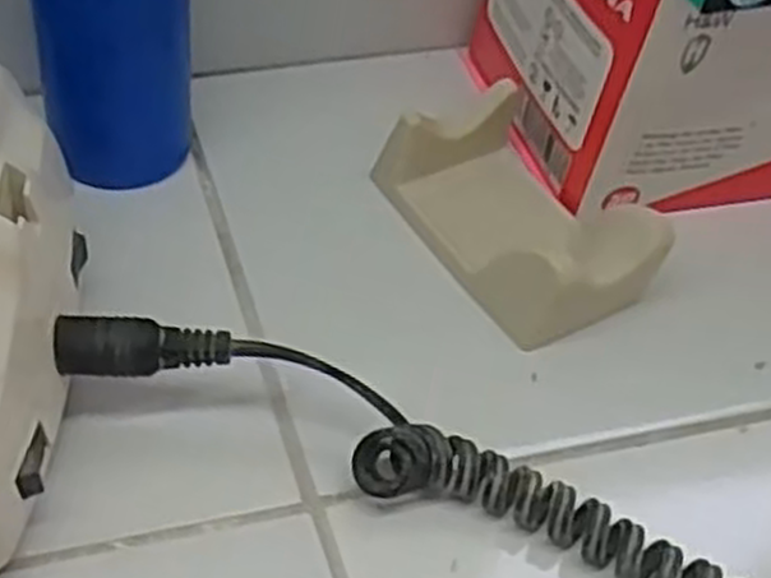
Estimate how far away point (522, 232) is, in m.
0.306
